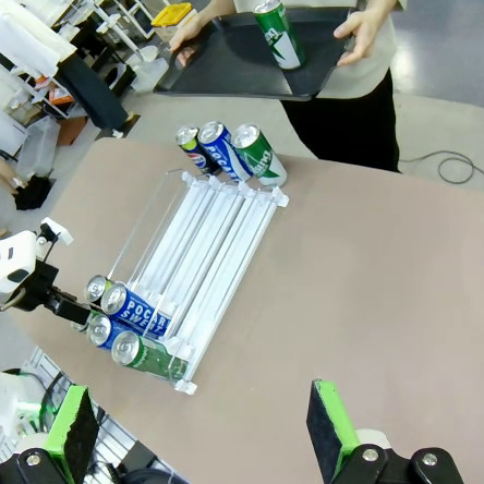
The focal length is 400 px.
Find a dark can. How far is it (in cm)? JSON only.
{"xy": [120, 303], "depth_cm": 60.3}
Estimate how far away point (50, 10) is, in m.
2.219
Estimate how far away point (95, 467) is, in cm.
84.9
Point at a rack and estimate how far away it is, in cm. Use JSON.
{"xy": [185, 268], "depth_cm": 74.3}
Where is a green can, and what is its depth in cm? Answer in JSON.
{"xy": [142, 354], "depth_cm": 55.3}
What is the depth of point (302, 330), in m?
0.585
